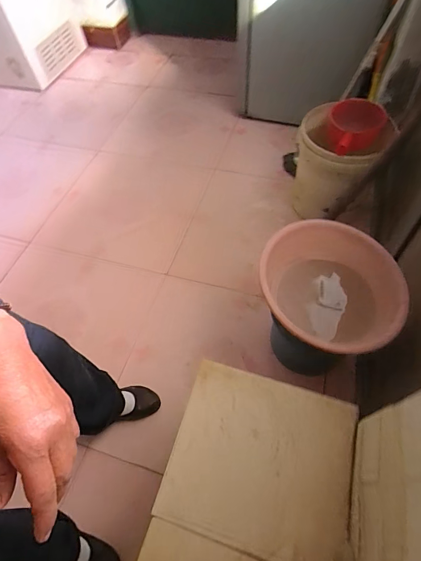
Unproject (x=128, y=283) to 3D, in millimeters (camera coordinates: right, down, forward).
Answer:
(-301, 11, 1247)

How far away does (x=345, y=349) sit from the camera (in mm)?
703

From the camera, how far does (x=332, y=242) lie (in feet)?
2.91

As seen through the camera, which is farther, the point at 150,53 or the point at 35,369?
the point at 150,53

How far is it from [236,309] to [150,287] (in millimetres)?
324

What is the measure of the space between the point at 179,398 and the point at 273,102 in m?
1.47

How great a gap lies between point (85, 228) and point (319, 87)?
1.24m

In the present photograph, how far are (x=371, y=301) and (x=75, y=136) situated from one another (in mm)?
1600

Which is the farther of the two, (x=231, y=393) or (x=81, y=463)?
(x=81, y=463)

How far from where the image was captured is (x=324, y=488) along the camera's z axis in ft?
1.79

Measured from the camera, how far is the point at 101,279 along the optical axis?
4.184 ft

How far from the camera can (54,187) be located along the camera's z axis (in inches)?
61.63

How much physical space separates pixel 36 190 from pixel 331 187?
1.31 metres

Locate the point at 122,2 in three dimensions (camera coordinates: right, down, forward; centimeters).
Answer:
(-52.2, -165.7, 201.8)

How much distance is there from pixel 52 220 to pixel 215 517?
1.30m

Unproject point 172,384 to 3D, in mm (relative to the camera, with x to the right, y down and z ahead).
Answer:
(-117, 318, 1040)

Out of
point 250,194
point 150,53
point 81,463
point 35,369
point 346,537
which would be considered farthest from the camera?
point 150,53

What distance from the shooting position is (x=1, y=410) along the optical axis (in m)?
0.26

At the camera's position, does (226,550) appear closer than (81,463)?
Yes

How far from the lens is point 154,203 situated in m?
1.50

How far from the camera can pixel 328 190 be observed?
1.23 meters

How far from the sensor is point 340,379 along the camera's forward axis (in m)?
1.02

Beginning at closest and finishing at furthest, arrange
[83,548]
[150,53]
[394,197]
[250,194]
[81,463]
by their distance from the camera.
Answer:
[83,548], [81,463], [394,197], [250,194], [150,53]
